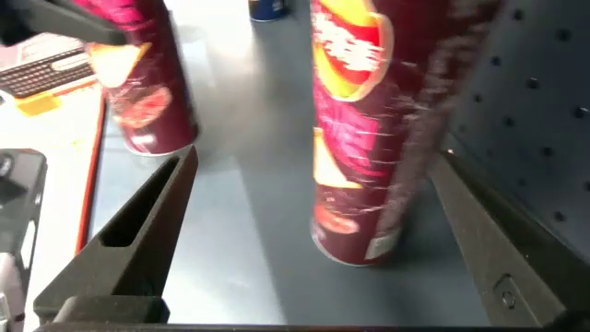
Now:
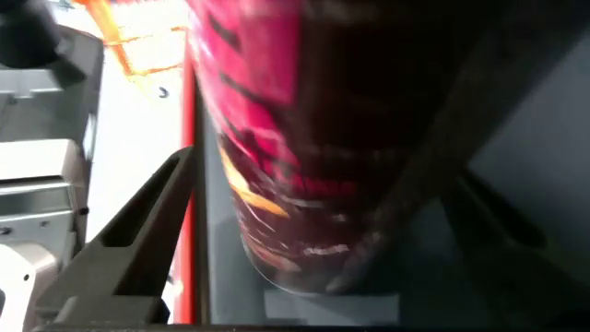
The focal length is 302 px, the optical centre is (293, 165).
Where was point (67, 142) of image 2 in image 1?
[4, 256]
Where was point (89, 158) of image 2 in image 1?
[28, 264]
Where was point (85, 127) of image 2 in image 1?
[23, 237]
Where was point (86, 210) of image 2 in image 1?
[22, 316]
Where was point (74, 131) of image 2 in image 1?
[12, 243]
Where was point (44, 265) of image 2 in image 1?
out of view
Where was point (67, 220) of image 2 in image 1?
[0, 331]
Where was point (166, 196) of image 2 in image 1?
on the gripper
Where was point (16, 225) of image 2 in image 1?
out of view
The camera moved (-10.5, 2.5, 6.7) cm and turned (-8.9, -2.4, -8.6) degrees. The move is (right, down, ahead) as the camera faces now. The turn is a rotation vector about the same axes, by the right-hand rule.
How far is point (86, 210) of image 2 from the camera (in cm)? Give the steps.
Same point in image 1: (22, 316)
Lens distortion: small
Corrected for the turn = (22, 316) rotated by (8.9, 2.4, 8.6) degrees = (43, 221)
Parallax in x = 43 − 86 = -43 px
Pixels from centre = 43 − 293 = -250 px
Depth = (focal length × move right − pixels from centre × move ahead) ÷ parallax = (302 × (-10.5) − (-250) × 6.7) ÷ (-43) = (-3171 − (-1675)) ÷ (-43) = -1496 ÷ (-43) = 34.8 cm
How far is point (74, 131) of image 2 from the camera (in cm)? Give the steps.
Same point in image 1: (12, 243)
Lens distortion: small
Corrected for the turn = (12, 243) rotated by (8.9, 2.4, 8.6) degrees = (34, 153)
Parallax in x = 34 − 74 = -40 px
Pixels from centre = 34 − 293 = -259 px
Depth = (focal length × move right − pixels from centre × move ahead) ÷ parallax = (302 × (-10.5) − (-259) × 6.7) ÷ (-40) = (-3171 − (-1735.3)) ÷ (-40) = -1435.7 ÷ (-40) = 35.9 cm
